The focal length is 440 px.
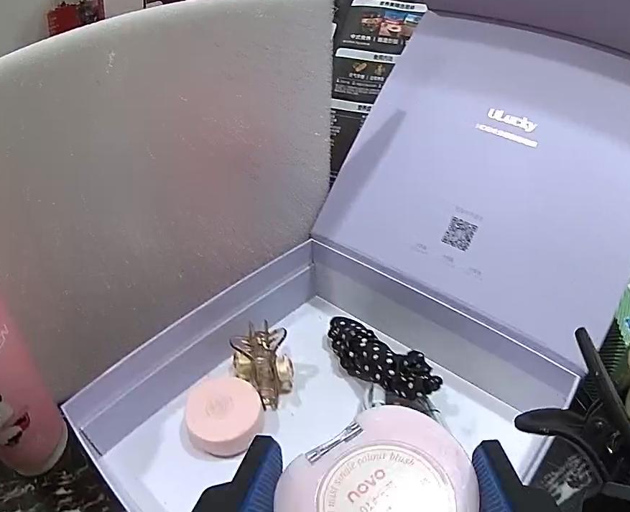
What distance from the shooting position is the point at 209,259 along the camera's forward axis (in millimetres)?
308

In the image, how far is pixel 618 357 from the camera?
0.223 metres

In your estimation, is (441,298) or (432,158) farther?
(432,158)

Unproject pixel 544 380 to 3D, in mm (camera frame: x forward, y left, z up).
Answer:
(235, -140, -73)

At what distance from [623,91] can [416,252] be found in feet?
0.613

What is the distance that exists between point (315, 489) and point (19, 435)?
8.96 inches

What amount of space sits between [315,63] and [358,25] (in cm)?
12.2

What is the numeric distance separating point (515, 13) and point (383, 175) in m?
0.167

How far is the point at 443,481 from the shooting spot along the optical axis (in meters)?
0.098

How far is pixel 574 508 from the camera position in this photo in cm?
19.9

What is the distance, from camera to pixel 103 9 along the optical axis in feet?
1.158

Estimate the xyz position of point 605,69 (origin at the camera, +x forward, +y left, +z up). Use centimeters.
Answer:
(23.7, -19.1, 14.0)

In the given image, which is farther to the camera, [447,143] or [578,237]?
[447,143]

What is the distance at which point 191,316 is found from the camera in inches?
11.13

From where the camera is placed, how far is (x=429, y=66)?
318mm

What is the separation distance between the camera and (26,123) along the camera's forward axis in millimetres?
207

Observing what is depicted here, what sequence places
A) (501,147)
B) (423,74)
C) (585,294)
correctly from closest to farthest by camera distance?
(585,294) → (501,147) → (423,74)

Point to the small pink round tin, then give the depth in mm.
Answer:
(222, 427), 245 mm
